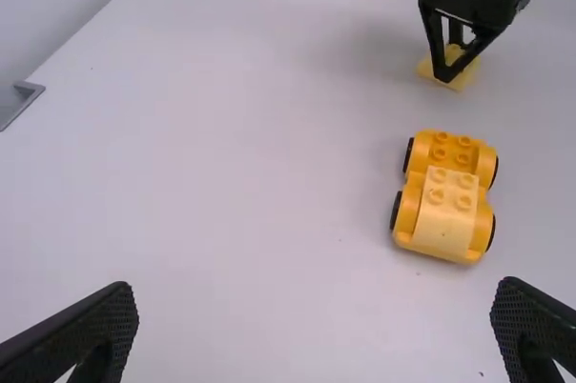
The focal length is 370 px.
Tell me whether the pale yellow studded block @ [445, 205] sits left of the fingers.
Answer: No.
fingertips to the pale yellow studded block @ [445, 205], forward component along the tool axis only? (in centimetres) Number only.
Answer: 11.7
